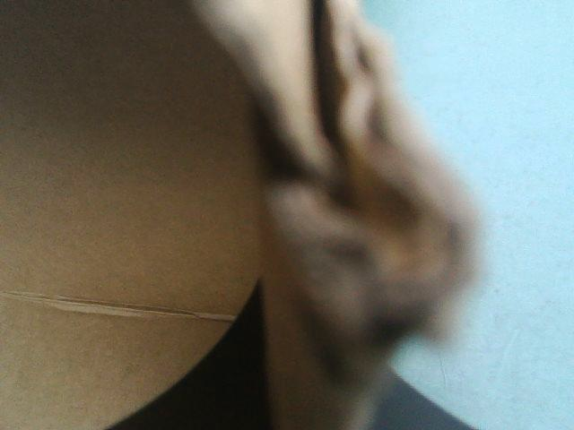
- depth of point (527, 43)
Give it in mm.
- 244 mm
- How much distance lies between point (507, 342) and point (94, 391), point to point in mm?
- 183 mm
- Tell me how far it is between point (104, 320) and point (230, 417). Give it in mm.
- 170 mm
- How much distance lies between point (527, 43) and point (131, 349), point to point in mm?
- 257 mm
